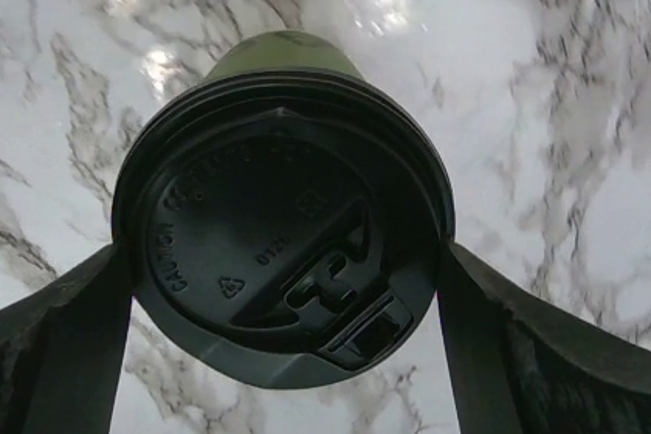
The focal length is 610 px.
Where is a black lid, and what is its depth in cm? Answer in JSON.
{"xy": [284, 211], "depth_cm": 14.7}
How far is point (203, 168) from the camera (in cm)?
14.2
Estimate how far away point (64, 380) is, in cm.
10.2
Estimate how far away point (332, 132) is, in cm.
13.9
